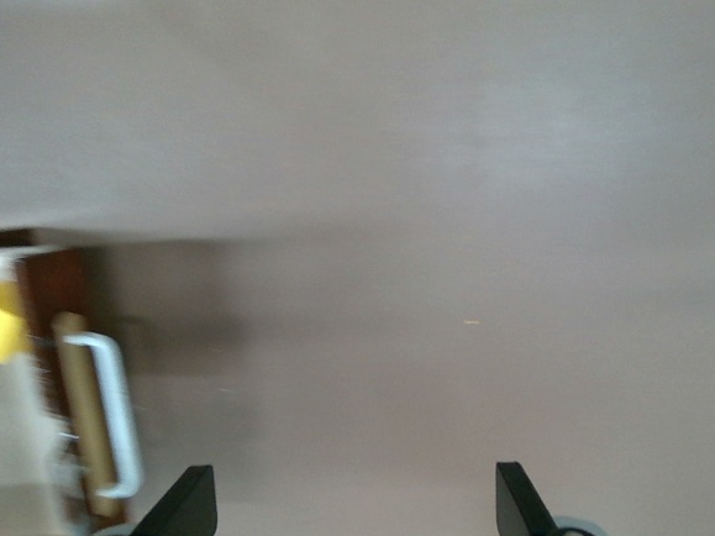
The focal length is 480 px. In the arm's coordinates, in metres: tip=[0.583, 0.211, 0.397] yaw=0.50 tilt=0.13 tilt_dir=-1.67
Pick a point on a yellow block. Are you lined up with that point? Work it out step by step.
Yellow block: at (6, 322)
Where the gripper would land: (401, 272)
Offset right in the picture ~ -0.338 m
Offset up in the picture ~ -0.015 m
Picture right, in the arm's axes = (cos(yaw), sin(yaw)) = (cos(0.50), sin(0.50)) = (0.878, 0.479)
Picture up, in the arm's axes = (-sin(yaw), cos(yaw)) = (-0.479, 0.878)
Move = offset right * picture right + offset up * picture up = -0.338 * (0.878, 0.479) + (-0.015) * (-0.479, 0.878) = (-0.290, -0.175) m
Goal = tip + move = (0.583, 0.211) + (-0.290, -0.175) = (0.293, 0.036) m
Length of the move = sqrt((-0.290)**2 + (-0.175)**2) = 0.339 m
Lined up (within 0.02 m)? 0.339 >= 0.02, so no
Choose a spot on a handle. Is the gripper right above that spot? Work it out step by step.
Handle: at (112, 409)
Where the gripper would land: (401, 272)
Offset right in the picture ~ -0.267 m
Offset up in the picture ~ -0.103 m
Picture right, in the arm's axes = (cos(yaw), sin(yaw)) = (cos(0.50), sin(0.50)) = (0.878, 0.479)
Picture up, in the arm's axes = (-sin(yaw), cos(yaw)) = (-0.479, 0.878)
Move = offset right * picture right + offset up * picture up = -0.267 * (0.878, 0.479) + (-0.103) * (-0.479, 0.878) = (-0.185, -0.218) m
Goal = tip + move = (0.583, 0.211) + (-0.185, -0.218) = (0.398, -0.007) m
Length of the move = sqrt((-0.185)**2 + (-0.218)**2) = 0.286 m
Lined up (within 0.02 m)? 0.286 >= 0.02, so no
